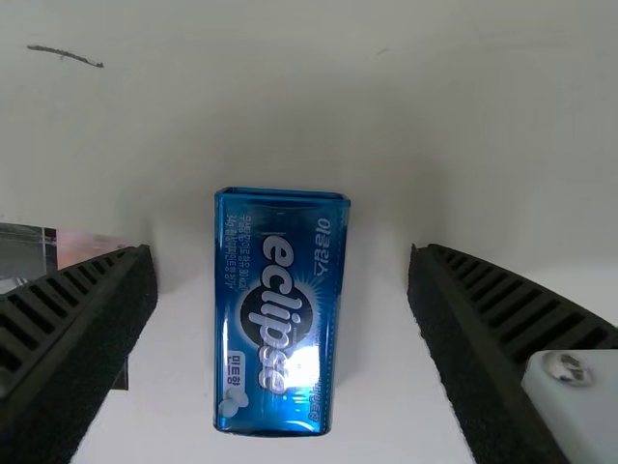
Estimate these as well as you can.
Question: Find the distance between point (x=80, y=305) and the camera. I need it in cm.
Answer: 8.4

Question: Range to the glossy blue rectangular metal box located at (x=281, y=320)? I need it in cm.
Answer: 11.4

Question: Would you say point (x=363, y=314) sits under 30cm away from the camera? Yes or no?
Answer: yes

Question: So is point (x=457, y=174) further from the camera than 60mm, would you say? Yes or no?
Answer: yes

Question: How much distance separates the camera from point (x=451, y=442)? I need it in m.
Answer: 0.150

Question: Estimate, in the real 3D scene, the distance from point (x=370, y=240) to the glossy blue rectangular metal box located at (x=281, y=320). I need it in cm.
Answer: 4.2

